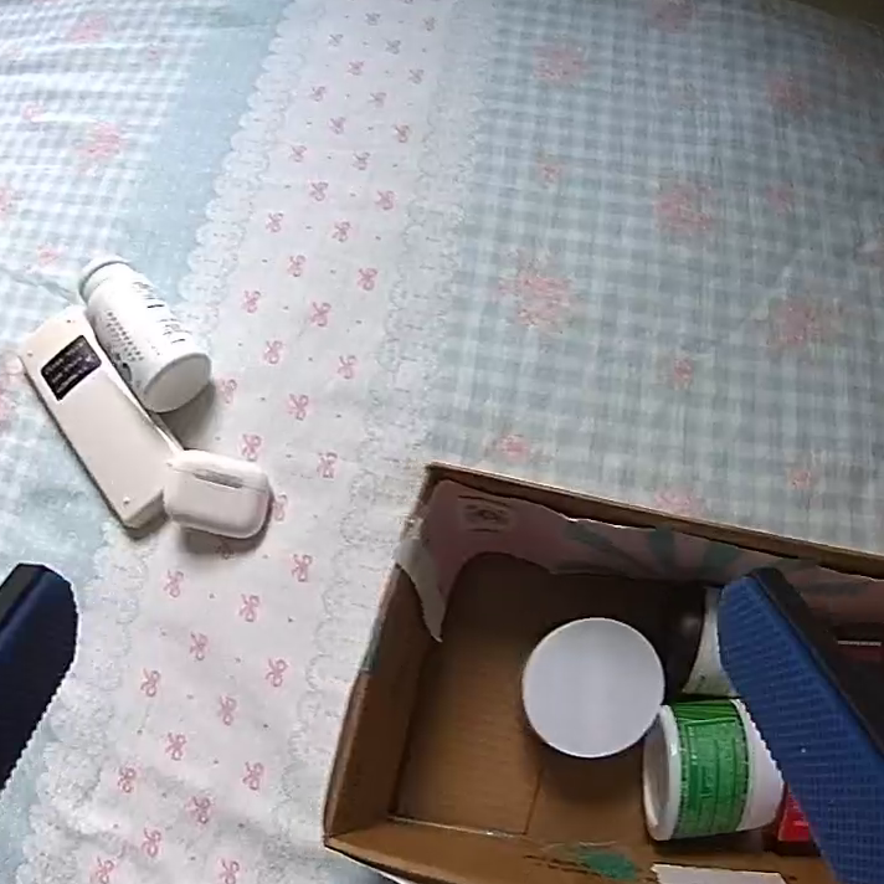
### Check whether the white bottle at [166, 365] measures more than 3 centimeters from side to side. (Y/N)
Y

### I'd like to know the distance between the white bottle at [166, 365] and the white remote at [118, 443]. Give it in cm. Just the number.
6.2

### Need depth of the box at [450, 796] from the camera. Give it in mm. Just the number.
344

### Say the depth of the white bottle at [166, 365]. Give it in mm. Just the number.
429

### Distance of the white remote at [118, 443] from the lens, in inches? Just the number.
17.4

